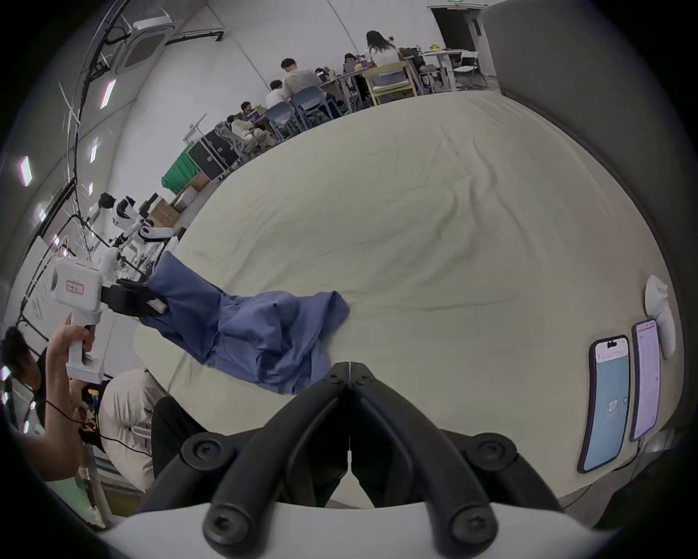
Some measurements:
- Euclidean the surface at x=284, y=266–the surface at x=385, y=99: 2.935 m
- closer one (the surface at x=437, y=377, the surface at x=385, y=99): the surface at x=437, y=377
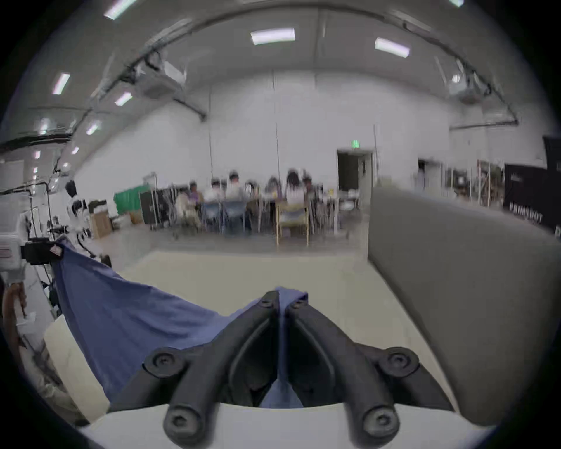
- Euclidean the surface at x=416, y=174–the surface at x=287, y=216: 3.693 m
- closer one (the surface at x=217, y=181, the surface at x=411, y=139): the surface at x=217, y=181
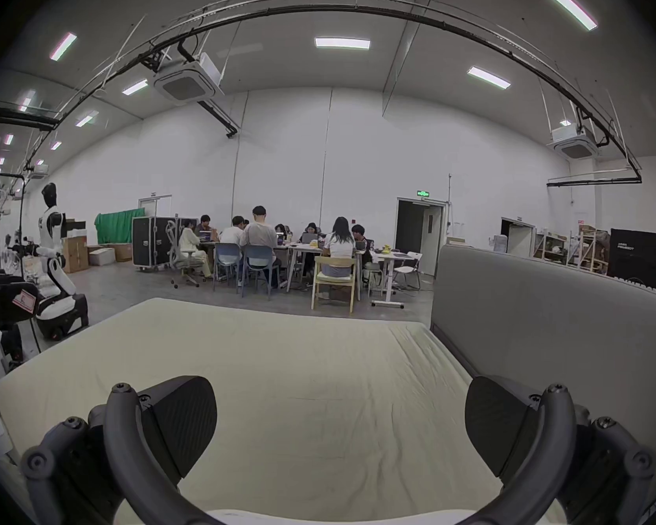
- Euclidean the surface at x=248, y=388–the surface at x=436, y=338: 0.967 m
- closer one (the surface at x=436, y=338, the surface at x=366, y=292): the surface at x=436, y=338
